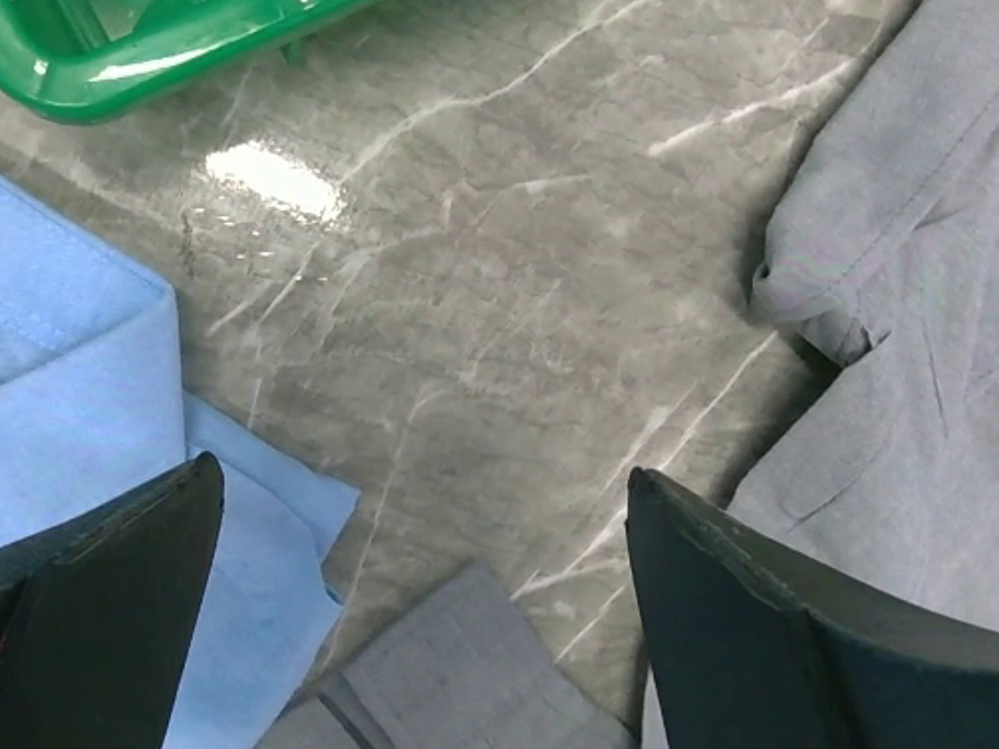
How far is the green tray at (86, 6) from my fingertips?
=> about 0.162m
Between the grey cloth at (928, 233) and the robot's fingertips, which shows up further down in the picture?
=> the robot's fingertips
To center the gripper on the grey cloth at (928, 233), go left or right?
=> right
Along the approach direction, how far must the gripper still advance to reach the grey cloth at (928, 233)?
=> about 0.126m
